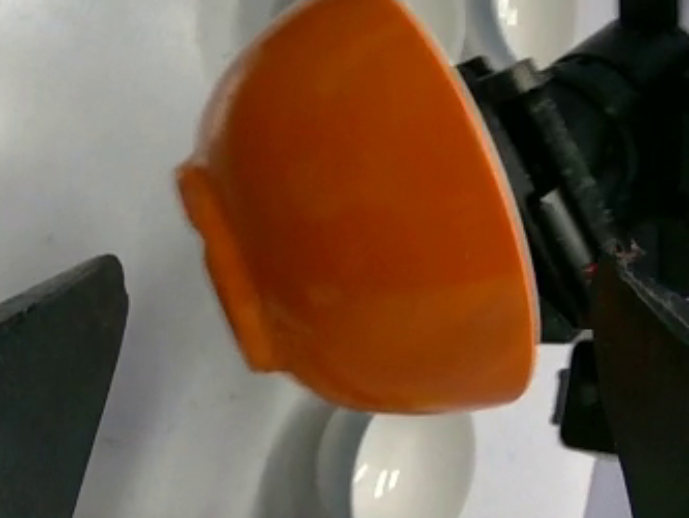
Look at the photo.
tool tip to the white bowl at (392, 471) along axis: 0.11 metres
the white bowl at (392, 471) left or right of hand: right
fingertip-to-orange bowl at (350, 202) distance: 0.02 metres
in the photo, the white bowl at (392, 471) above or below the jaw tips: below
